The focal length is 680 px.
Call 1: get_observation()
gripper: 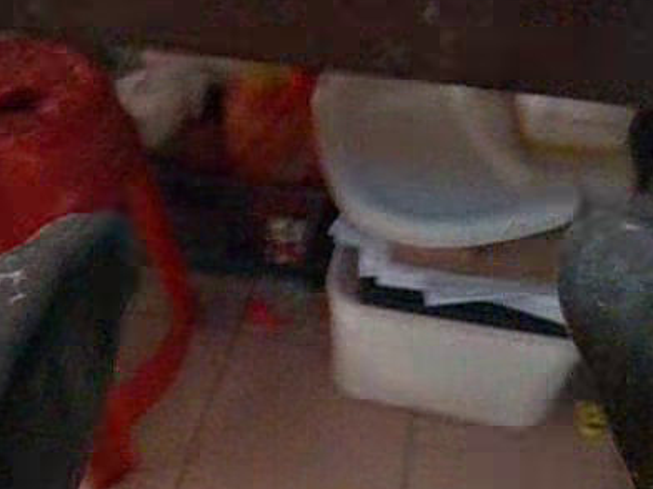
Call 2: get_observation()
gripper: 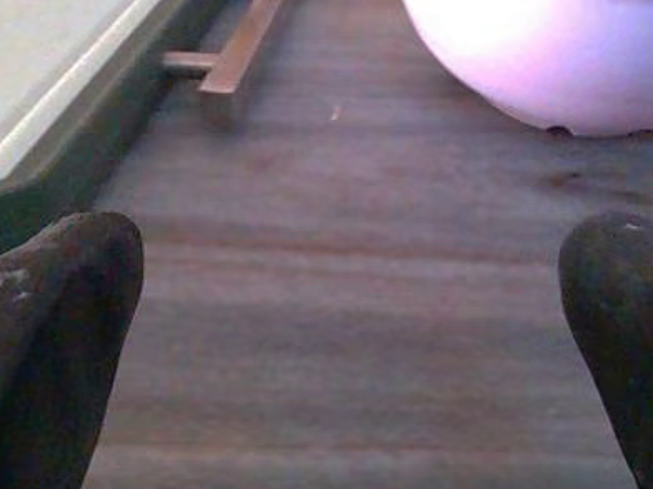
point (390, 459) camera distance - 134 mm.
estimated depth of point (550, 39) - 167 mm.
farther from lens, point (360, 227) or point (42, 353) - Point (360, 227).
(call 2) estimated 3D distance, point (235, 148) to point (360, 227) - 52 mm.
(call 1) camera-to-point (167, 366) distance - 904 mm.
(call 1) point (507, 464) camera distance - 884 mm.
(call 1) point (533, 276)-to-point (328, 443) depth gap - 125 mm.
